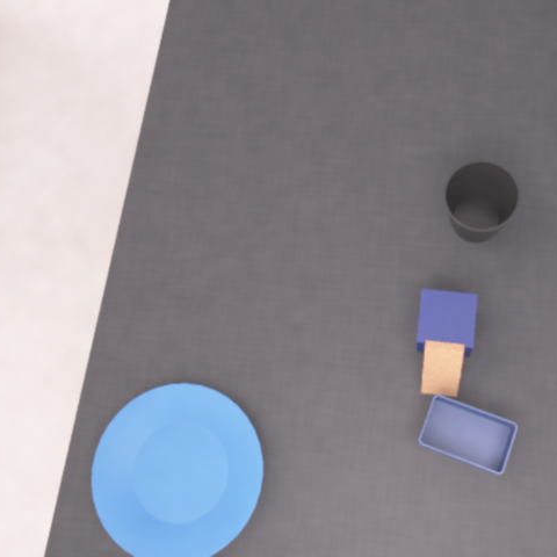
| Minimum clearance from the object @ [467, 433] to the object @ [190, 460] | 17.7 cm |
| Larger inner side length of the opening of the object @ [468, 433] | 9.0 cm |
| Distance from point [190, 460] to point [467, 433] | 31.8 cm |
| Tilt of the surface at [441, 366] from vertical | 30° |
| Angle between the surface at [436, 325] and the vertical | 90° |
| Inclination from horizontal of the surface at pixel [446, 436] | 0° |
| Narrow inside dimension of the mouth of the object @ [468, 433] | 5.3 cm |
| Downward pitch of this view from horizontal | 71° |
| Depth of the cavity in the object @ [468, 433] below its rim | 4.5 cm |
